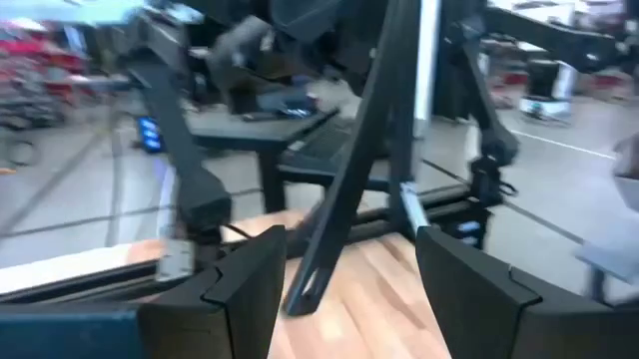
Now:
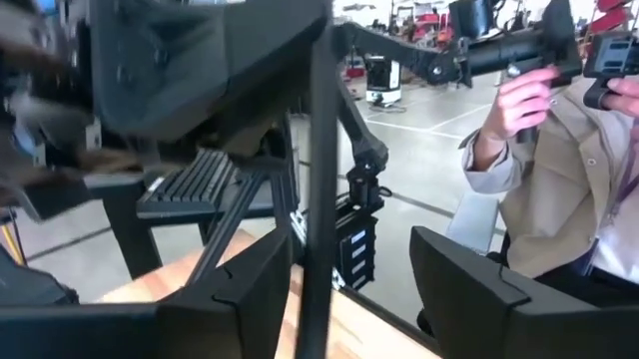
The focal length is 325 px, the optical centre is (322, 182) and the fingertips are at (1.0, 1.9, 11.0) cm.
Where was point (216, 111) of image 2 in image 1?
[336, 20]
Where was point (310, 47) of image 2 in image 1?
out of view
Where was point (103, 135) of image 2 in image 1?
[274, 42]
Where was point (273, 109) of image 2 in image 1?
[378, 32]
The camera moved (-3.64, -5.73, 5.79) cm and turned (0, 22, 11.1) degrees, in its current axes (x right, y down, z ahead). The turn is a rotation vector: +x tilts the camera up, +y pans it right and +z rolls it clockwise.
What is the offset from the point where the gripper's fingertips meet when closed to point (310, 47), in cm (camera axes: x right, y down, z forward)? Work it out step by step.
Same point in image 1: out of view, so can't triangulate
Depth by eye ≈ 10.7 cm
Right of the camera = (x − centre x) × depth ÷ focal length = (310 − 322) × 10.7 ÷ 325 = -0.4 cm
Down from the camera = (y − centre y) × depth ÷ focal length = (47 − 182) × 10.7 ÷ 325 = -4.4 cm
From the fingertips = (right, down, depth) − fingertips = (-0.4, -4.4, 10.7) − (1.0, 1.9, 11.0) = (-1.4, -6.3, -0.3) cm
Would closing now pinch that exact spot? no
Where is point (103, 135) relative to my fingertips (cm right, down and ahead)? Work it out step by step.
Same point in image 1: (274, 42)
Lens distortion: small
With the camera's turn undone = (274, 42) rotated by (0, -22, -11.1) degrees = (99, 46)
Parallax in y = 46 − 135 = -89 px
Pixels from centre = 46 − 182 = -136 px
Depth = (focal length × move down − pixels from centre × move ahead) ÷ parallax = (325 × (-5.73) − (-136) × 5.79) ÷ (-89) = (-1862.25 − (-787.44)) ÷ (-89) = -1074.81 ÷ (-89) = 12.1 cm
Right of the camera = (x − centre x) × depth ÷ focal length = (103 − 322) × 12.1 ÷ 325 = -8.2 cm
Down from the camera = (y − centre y) × depth ÷ focal length = (135 − 182) × 12.1 ÷ 325 = -1.7 cm
From the fingertips = (right, down, depth) − fingertips = (-8.2, -1.7, 12.1) − (1.0, 1.9, 11.0) = (-9.2, -3.6, 1.1) cm
Would closing now pinch that exact spot? no
